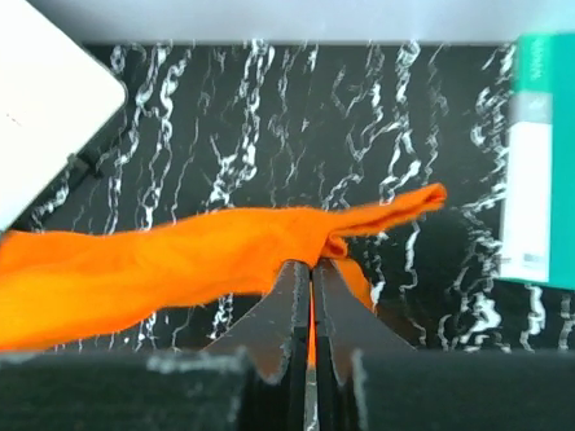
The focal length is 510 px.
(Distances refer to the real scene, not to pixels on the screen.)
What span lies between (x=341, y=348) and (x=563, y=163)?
591 mm

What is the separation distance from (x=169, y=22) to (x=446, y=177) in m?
0.459

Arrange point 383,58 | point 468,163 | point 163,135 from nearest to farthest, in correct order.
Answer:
point 468,163 → point 383,58 → point 163,135

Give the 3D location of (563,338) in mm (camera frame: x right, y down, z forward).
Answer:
(297, 133, 529)

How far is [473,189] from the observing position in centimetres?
60.0

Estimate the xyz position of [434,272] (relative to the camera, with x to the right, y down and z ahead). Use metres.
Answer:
(0.172, 0.067, 0.586)

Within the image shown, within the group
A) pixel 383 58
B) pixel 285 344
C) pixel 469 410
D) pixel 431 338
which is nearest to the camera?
pixel 469 410

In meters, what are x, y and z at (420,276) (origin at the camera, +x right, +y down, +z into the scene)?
(0.156, 0.071, 0.589)

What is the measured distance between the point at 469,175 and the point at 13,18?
626 millimetres

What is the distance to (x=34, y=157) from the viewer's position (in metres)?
0.725

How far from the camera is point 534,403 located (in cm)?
3.2

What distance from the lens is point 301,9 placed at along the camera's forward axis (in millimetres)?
661

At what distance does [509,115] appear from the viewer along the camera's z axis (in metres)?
0.613

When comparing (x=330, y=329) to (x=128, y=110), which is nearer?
(x=330, y=329)

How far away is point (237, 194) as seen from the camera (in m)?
0.682

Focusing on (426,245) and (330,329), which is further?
(426,245)

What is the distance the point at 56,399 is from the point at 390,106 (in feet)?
2.175

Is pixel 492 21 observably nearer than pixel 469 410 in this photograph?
No

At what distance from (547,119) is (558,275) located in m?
0.189

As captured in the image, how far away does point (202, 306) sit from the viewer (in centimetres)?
64.9

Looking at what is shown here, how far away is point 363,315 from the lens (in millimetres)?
96

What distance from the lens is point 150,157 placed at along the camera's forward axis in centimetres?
73.6

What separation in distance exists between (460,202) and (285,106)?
0.270 metres
